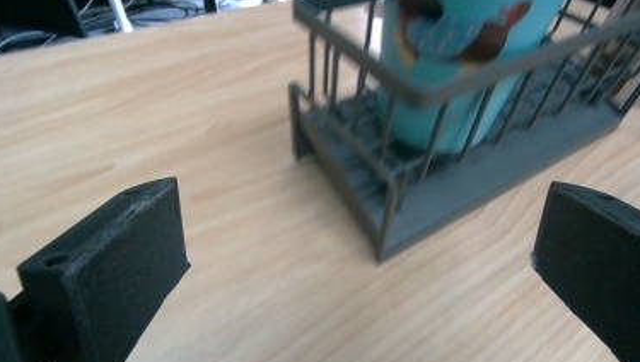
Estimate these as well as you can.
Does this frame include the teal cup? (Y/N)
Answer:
Y.
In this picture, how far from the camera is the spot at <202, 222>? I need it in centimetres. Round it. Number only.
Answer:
21
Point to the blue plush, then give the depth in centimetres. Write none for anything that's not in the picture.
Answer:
none
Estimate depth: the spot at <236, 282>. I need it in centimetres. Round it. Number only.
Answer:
19
